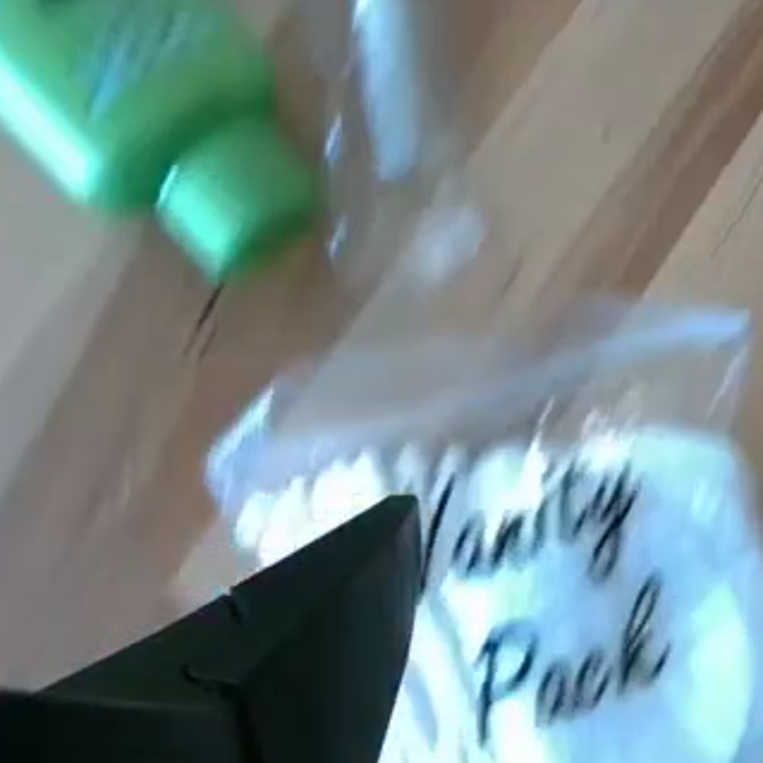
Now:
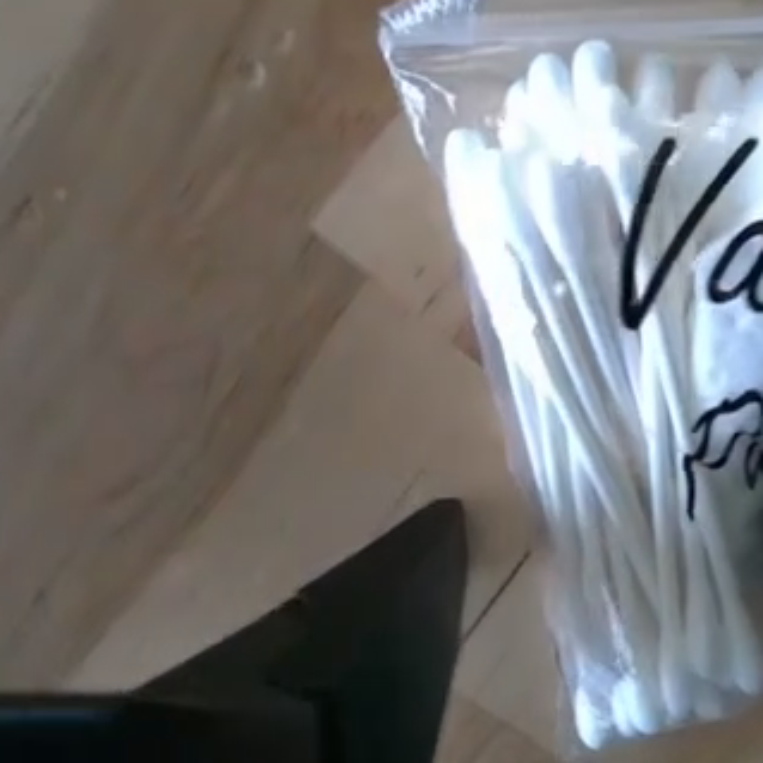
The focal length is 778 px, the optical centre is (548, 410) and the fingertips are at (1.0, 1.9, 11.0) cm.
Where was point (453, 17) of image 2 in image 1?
[251, 443]
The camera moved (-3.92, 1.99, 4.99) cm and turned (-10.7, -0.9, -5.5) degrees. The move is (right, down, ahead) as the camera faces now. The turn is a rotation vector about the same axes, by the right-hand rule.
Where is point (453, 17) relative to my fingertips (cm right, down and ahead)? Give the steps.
Same point in image 1: (251, 443)
Lens distortion: small
With the camera's turn undone = (251, 443) rotated by (10.7, 0.9, 5.5) degrees = (266, 269)
Parallax in y = 269 − 17 = 252 px
Pixels from centre = 269 − 410 = -141 px
Depth = (focal length × move down − pixels from centre × move ahead) ÷ parallax = (778 × 1.99 − (-141) × 4.99) ÷ 252 = (1548.22 − (-703.59)) ÷ 252 = 2251.81 ÷ 252 = 8.9 cm
Right of the camera = (x − centre x) × depth ÷ focal length = (453 − 548) × 8.9 ÷ 778 = -1.1 cm
Down from the camera = (y − centre y) × depth ÷ focal length = (17 − 410) × 8.9 ÷ 778 = -4.5 cm
From the fingertips = (right, down, depth) − fingertips = (-1.1, -4.5, 8.9) − (1.0, 1.9, 11.0) = (-2.1, -6.4, -2.1) cm
Would the fingertips close on that exact spot? no
